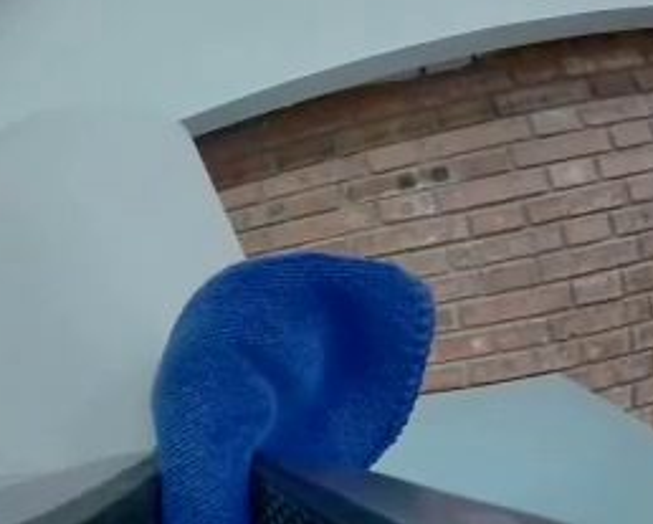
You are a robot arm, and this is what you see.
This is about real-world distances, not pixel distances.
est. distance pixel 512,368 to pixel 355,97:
68.7 centimetres
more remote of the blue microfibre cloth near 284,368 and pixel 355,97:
Pixel 355,97
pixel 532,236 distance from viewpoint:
82.2 centimetres
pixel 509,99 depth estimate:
84.2 centimetres
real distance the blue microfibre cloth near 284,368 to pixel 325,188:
80.1 centimetres
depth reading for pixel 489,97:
84.8 centimetres
